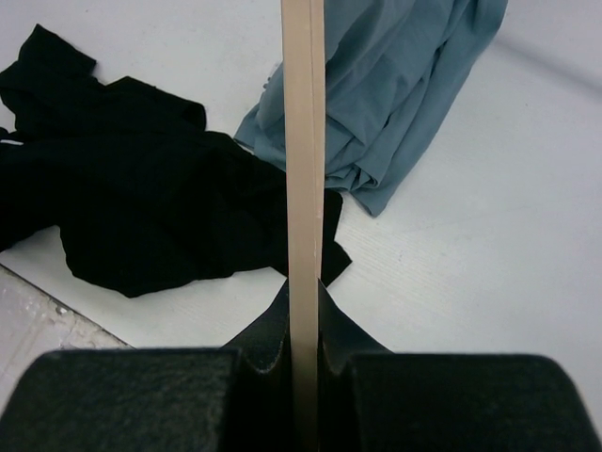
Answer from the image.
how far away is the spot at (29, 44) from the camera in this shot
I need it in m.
0.442
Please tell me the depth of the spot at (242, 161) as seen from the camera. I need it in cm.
41.4
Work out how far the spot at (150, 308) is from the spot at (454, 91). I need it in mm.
437
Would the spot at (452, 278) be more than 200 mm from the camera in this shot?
yes
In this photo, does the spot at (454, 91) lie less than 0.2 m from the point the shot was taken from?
no
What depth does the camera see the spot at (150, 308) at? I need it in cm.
42.0
